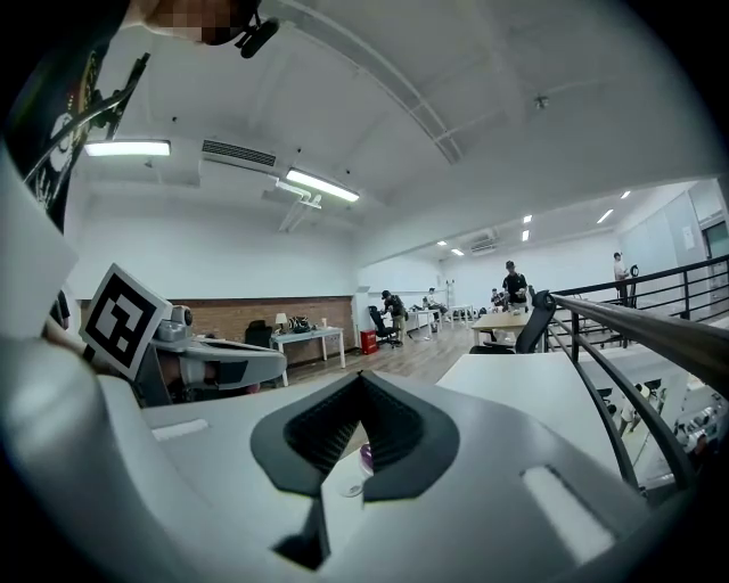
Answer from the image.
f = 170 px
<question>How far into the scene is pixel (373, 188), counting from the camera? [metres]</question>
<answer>3.10</answer>
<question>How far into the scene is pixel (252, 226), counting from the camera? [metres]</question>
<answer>2.87</answer>
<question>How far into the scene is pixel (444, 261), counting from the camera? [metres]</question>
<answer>6.24</answer>
